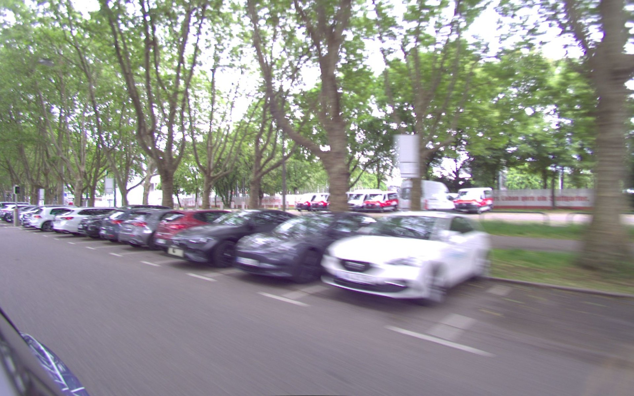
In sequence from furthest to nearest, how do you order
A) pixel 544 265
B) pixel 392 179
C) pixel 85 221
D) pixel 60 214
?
pixel 392 179 > pixel 60 214 > pixel 85 221 > pixel 544 265

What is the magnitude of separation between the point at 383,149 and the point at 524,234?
89.7ft

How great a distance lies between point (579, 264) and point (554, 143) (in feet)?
83.2

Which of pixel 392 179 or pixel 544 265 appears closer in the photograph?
pixel 544 265

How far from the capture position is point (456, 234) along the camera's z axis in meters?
5.56

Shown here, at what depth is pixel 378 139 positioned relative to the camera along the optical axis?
37515 millimetres

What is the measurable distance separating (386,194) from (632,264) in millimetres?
30083

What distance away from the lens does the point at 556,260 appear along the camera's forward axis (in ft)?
26.9

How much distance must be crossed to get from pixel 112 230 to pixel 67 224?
498 centimetres

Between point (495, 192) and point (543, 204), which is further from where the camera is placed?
point (495, 192)

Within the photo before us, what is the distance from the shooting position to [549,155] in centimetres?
2940

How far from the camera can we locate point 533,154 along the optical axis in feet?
105

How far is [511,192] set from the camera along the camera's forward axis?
114ft

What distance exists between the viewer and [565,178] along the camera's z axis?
107 ft

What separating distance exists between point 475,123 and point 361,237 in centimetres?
1989

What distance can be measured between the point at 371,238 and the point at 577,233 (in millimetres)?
12323

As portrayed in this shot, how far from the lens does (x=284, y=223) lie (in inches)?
319

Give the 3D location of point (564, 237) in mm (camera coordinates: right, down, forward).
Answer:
(9933, 1549, 12970)

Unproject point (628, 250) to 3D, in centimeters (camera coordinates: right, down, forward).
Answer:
(667, 110, 693)

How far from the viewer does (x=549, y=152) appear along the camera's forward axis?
28.5 metres

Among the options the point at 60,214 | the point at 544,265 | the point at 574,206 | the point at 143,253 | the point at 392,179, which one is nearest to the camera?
the point at 544,265

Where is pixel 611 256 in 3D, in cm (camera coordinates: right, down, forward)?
(638, 123, 702)

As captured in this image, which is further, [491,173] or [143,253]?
[491,173]
